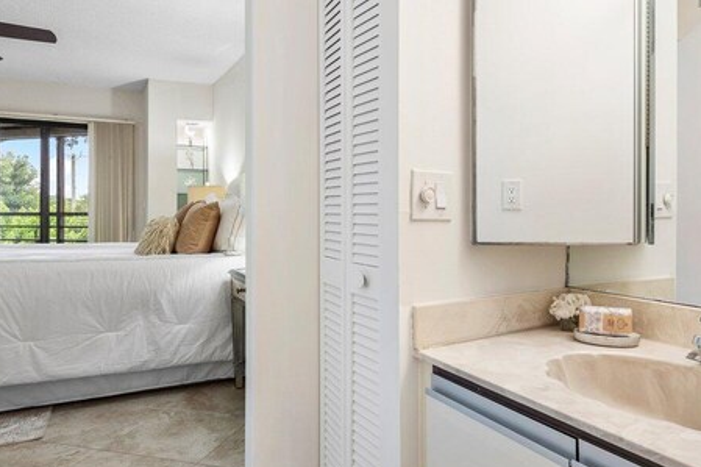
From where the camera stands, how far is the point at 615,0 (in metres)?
1.31

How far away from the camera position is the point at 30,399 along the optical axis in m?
2.96

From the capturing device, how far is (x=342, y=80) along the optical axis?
149cm

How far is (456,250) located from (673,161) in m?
0.60

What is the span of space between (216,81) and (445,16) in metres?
4.90

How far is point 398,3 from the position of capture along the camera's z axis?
1195 millimetres

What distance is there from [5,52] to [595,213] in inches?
207

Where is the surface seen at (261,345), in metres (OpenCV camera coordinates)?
(-0.28, 0.36, 1.64)

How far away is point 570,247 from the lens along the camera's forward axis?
4.95ft

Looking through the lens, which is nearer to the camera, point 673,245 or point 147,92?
point 673,245

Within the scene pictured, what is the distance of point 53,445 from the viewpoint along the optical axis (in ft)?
8.25

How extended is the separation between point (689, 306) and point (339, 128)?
105 centimetres

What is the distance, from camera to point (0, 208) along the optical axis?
19.0 ft

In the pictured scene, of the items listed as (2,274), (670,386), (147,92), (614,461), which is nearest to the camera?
(614,461)

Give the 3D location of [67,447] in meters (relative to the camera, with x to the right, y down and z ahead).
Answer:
(-1.35, 1.03, 2.49)

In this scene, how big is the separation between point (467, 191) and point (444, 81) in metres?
0.29

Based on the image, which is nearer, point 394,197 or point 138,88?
point 394,197

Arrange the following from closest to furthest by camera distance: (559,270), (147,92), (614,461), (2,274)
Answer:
(614,461), (559,270), (2,274), (147,92)

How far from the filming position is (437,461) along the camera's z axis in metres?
1.15

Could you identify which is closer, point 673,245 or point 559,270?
point 673,245

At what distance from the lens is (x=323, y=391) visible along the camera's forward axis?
1700 millimetres

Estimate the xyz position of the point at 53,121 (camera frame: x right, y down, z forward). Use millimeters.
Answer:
(-3345, -1278, 5776)

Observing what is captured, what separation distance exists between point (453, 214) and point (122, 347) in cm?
249
